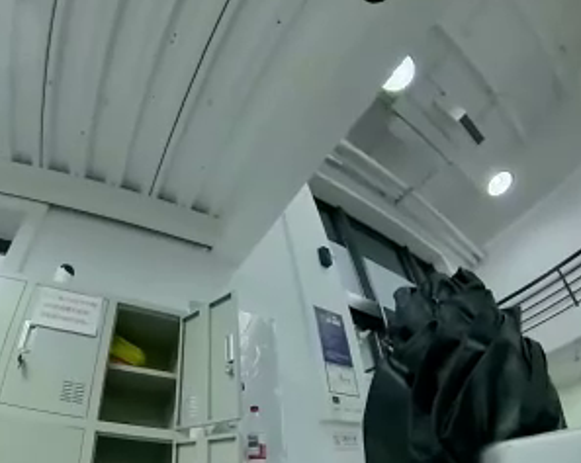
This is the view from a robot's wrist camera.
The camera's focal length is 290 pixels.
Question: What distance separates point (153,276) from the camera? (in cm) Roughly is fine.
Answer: 160cm

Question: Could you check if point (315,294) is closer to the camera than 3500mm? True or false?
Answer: true

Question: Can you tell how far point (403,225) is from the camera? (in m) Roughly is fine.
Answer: 5.20m

